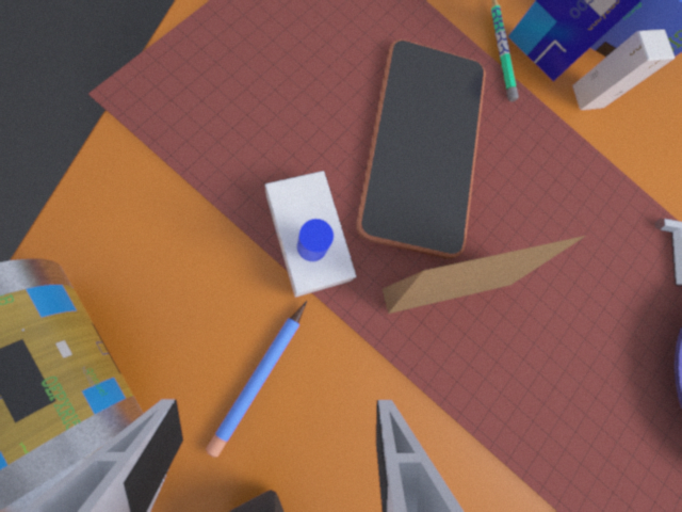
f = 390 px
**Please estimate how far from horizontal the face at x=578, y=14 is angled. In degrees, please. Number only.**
90

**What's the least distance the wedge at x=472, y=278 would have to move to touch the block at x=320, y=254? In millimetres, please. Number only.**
22

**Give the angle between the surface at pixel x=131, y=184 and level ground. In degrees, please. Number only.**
0

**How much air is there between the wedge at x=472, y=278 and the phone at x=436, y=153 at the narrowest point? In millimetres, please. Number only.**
10

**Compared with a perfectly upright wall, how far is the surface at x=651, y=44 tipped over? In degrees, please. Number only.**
90

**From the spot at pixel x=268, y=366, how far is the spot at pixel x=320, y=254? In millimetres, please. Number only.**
75

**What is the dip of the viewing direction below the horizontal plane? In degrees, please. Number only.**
76

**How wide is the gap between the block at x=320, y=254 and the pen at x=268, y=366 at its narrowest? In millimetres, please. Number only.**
4

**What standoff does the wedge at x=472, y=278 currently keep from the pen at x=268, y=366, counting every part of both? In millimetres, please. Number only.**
50

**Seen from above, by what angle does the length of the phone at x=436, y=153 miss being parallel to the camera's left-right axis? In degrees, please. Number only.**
79

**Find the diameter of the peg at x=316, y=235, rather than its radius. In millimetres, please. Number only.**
18

